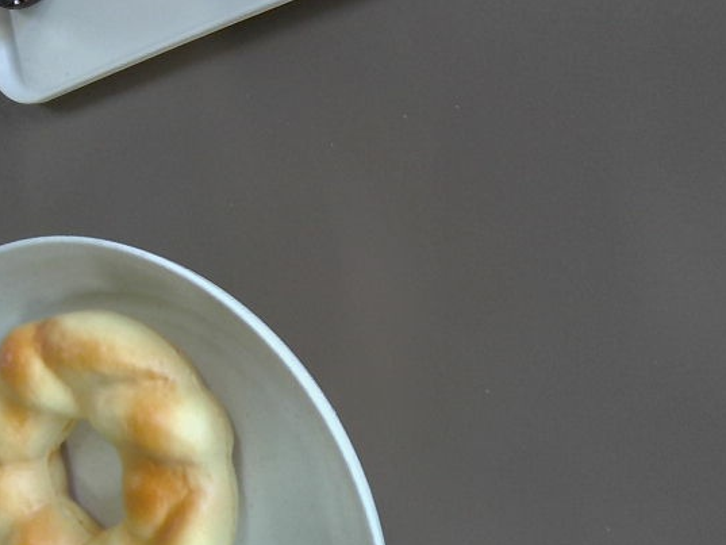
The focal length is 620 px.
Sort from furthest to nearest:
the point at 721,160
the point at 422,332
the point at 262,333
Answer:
the point at 422,332, the point at 721,160, the point at 262,333

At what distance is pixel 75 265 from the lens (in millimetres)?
182

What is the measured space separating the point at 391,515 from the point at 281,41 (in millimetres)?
265

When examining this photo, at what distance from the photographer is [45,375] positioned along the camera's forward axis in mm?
177

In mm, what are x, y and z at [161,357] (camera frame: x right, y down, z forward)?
(-56, 24, 173)

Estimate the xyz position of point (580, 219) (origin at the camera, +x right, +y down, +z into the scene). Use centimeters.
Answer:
(10.3, -2.5, 29.9)

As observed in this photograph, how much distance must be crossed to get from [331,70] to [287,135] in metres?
0.042

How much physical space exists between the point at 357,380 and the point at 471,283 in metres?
0.082

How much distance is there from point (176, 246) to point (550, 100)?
22.2 centimetres

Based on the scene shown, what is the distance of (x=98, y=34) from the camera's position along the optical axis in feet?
1.230

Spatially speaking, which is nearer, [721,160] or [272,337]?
[272,337]

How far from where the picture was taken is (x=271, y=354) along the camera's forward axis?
0.546 feet

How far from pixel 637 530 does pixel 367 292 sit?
0.174 m

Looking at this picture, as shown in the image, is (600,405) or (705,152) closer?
(705,152)

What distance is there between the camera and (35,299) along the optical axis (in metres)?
0.193

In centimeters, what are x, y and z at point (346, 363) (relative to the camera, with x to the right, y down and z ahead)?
(-0.9, 5.0, 34.1)

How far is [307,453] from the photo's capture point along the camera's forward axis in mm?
167

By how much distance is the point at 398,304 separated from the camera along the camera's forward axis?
329 mm

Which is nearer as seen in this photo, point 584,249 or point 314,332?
point 584,249

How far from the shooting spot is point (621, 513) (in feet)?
0.991

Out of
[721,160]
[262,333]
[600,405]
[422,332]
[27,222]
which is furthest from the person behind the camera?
[27,222]

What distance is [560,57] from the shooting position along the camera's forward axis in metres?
0.296
